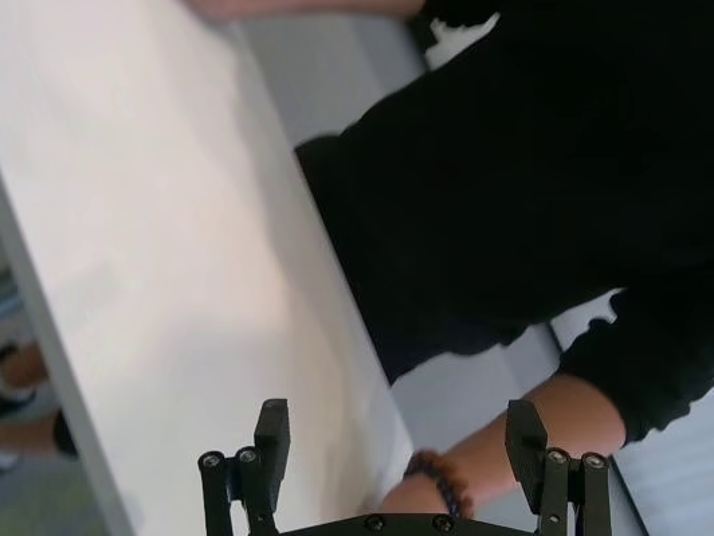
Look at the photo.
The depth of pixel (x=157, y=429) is 268 millimeters.
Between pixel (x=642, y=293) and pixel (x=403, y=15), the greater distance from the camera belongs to pixel (x=403, y=15).
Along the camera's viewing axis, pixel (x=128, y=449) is 248 millimeters out.
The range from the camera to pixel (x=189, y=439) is 285 millimeters.
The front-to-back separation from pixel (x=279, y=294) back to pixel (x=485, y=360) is 913 millimeters.
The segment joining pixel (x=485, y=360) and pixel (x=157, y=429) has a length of 1171 millimeters.
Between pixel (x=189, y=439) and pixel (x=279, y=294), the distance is 167 millimeters.
